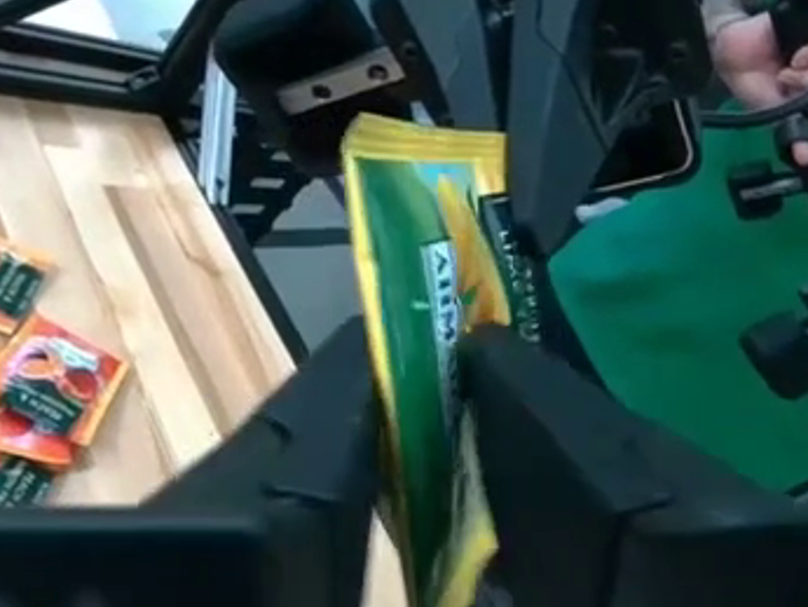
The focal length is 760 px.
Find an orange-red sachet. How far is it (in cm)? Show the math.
Position in the image: (52, 376)
Opposite edges: (3, 352), (106, 408)
Size in pixels = √((106 − 3)² + (408 − 352)²) = 117 px
Real size ≈ 6.6 cm
Distance from the camera = focal length × real size ÷ size in pixels = 760 × 6.6 ÷ 117 = 42.9 cm
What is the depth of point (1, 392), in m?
0.408
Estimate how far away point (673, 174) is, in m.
0.238
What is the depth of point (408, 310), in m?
0.093
